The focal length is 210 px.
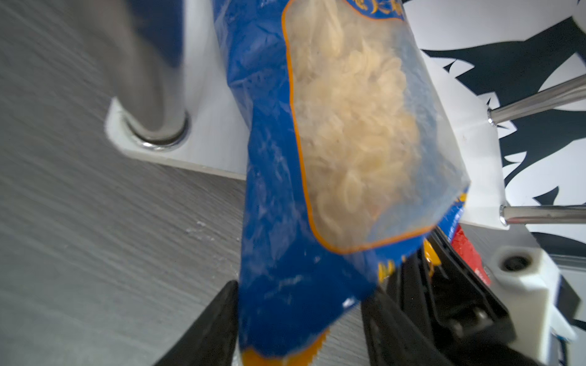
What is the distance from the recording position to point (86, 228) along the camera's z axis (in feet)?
0.460

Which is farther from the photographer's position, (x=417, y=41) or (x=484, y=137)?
(x=417, y=41)

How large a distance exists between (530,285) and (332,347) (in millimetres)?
171

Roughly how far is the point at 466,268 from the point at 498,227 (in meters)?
0.254

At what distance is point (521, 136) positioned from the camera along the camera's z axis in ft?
1.378

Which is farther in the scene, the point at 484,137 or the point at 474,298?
the point at 484,137

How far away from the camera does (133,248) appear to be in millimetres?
151

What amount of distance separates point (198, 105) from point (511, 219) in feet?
1.434

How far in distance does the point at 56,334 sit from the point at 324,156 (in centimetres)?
18.4

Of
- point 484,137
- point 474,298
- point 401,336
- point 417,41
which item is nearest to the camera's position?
point 401,336

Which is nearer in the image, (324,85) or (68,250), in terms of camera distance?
(324,85)

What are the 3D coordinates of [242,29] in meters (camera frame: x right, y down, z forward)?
(-0.027, -0.078, 0.111)

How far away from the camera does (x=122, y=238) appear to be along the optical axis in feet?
0.487

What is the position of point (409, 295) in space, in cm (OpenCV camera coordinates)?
(6.9, 6.3, 12.5)

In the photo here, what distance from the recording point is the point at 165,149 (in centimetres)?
10.9

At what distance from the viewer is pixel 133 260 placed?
0.491 ft

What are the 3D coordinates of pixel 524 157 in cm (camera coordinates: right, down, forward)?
(51.9, -5.4, 45.1)

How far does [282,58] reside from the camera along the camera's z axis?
10.4 cm

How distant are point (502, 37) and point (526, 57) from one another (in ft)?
0.176

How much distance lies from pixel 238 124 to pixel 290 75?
1.81 inches

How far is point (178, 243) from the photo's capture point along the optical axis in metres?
0.164

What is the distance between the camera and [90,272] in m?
0.139

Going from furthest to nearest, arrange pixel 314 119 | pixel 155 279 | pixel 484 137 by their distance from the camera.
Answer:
pixel 484 137 > pixel 155 279 > pixel 314 119
